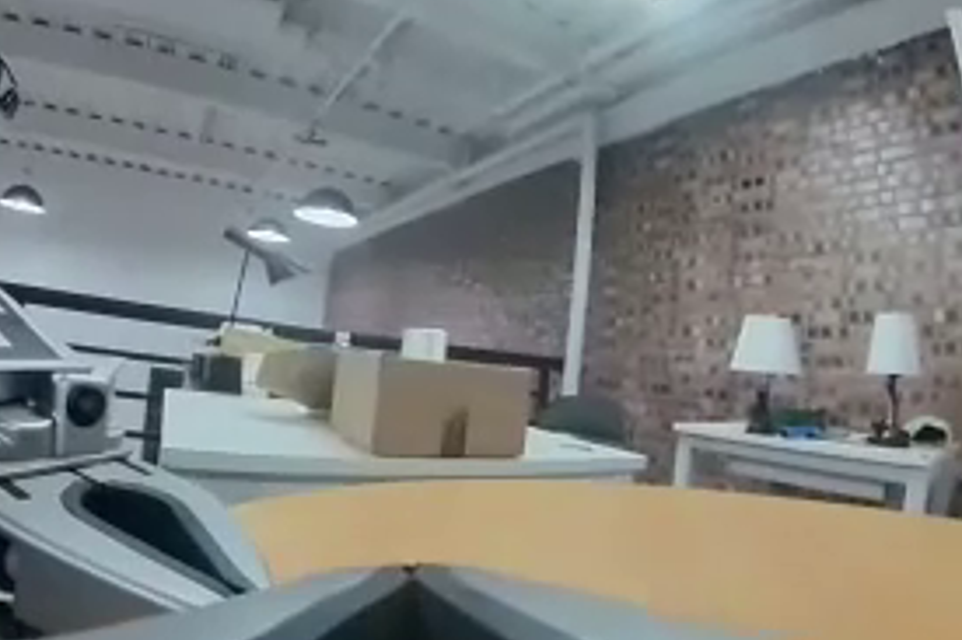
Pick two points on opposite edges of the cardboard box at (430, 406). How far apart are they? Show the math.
Real size ~ 12.5 cm
Edge pixels: (425, 457), (435, 363)
Apparent size = sqrt((435 - 425)**2 + (457 - 363)**2) = 95 px
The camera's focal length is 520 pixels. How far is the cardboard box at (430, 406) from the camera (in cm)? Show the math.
Depth = focal length * real size / apparent size = 520 * 12.5 / 95 = 68.4 cm
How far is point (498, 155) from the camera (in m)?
3.727
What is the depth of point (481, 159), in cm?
425.9
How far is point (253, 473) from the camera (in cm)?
56.4
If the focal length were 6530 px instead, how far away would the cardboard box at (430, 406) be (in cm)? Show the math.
Depth = focal length * real size / apparent size = 6530 * 12.5 / 95 = 859.2 cm
